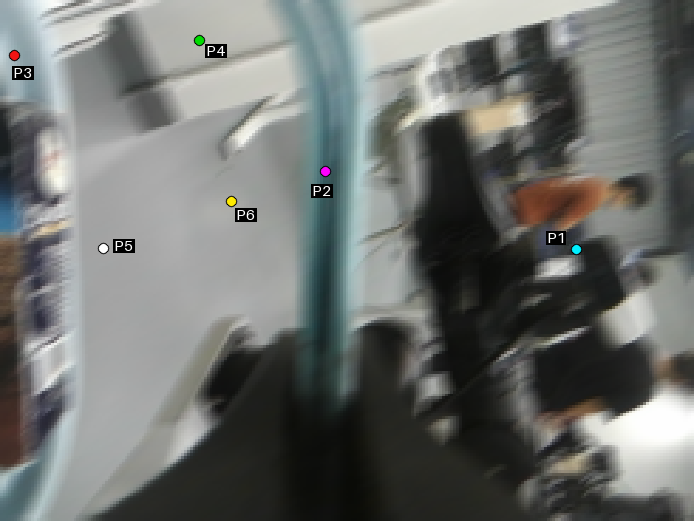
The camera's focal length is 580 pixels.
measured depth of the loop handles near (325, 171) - 0.09 m
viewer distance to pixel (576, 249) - 0.38 m
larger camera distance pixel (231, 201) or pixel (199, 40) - Pixel (231, 201)
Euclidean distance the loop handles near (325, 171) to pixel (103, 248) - 1.45 m
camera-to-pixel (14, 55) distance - 0.21 m
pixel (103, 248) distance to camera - 1.41 m
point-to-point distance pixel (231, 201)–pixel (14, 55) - 1.86 m
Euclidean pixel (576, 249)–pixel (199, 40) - 1.31 m
